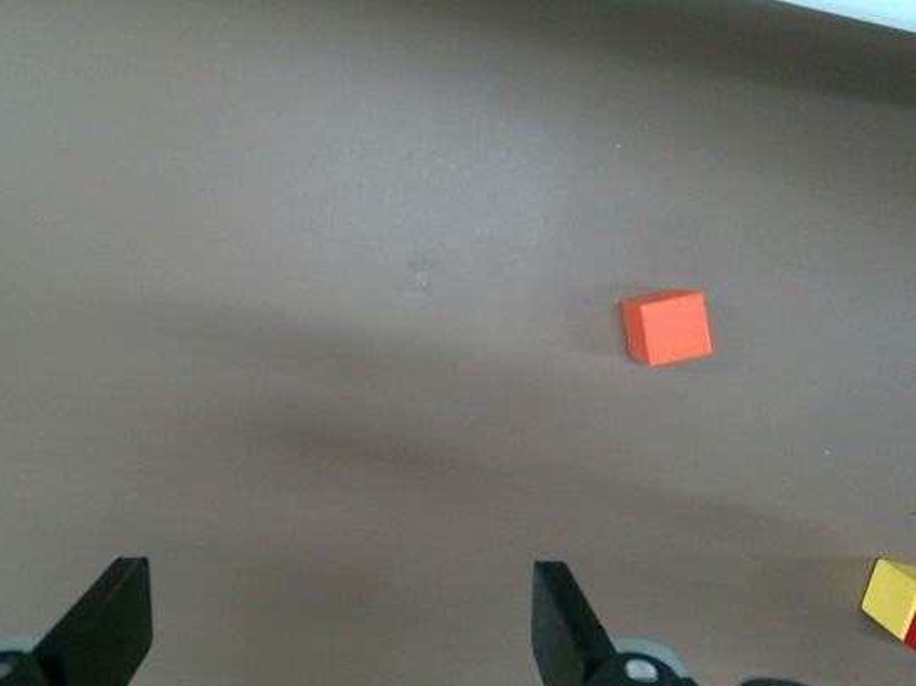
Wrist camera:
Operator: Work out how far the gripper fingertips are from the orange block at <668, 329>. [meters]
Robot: 0.403
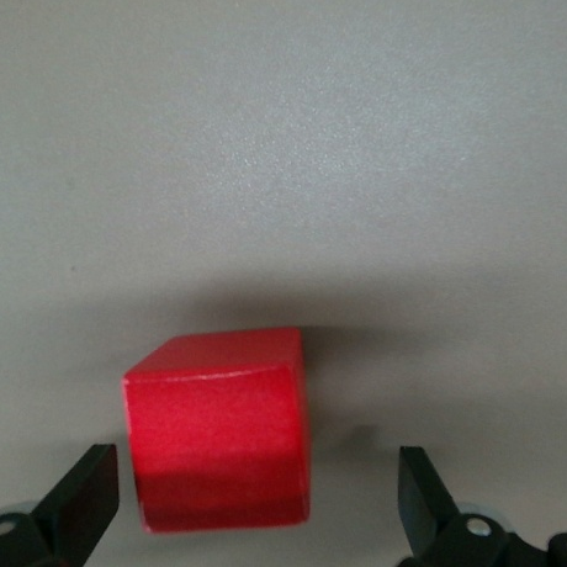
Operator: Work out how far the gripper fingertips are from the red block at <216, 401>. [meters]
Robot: 0.055
